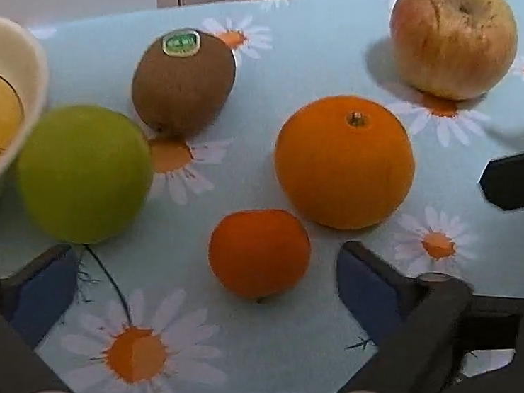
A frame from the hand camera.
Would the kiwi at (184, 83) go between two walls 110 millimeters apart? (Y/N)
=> Y
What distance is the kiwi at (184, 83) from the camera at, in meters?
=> Approximately 0.244 meters
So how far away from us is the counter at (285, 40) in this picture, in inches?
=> Approximately 12.6 inches
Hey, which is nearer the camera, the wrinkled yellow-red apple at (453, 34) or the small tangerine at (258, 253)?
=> The small tangerine
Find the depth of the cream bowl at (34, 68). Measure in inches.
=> Approximately 10.0 inches
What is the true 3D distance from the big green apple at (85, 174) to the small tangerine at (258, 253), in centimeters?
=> Approximately 6.7 centimeters
